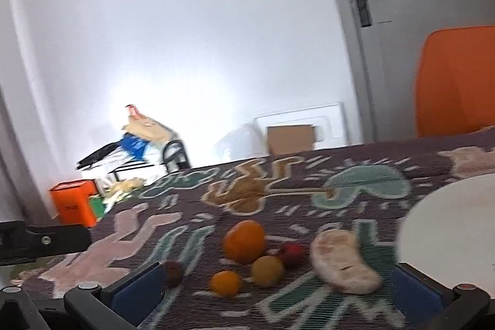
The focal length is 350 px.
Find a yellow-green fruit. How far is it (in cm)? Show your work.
Pixel: (268, 269)
Opposite edges: (250, 271), (284, 271)
Size in pixels = 284 - 250 = 34 px
True size ~ 2.8 cm
Depth = focal length * true size / size in pixels = 350 * 2.8 / 34 = 28.8 cm
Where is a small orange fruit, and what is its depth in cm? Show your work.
Pixel: (226, 282)
Opposite edges: (213, 275), (239, 292)
Size in pixels = sqrt((239 - 213)**2 + (292 - 275)**2) = 31 px
True size ~ 2.6 cm
Depth = focal length * true size / size in pixels = 350 * 2.6 / 31 = 29.4 cm
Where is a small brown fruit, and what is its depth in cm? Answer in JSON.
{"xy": [173, 272], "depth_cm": 31.4}
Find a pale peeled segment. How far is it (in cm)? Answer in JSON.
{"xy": [343, 267], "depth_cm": 27.2}
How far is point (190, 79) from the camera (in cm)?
184.7
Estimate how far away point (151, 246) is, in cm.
39.5
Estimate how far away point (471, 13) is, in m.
1.34
